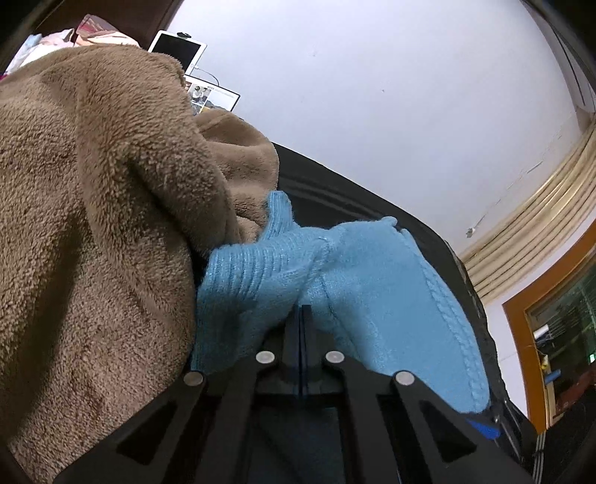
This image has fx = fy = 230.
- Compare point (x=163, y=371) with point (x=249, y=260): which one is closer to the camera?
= point (x=163, y=371)
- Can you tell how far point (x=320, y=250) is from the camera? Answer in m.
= 0.127
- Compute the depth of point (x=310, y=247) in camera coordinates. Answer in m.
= 0.126
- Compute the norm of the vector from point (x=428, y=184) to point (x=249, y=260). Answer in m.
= 1.084
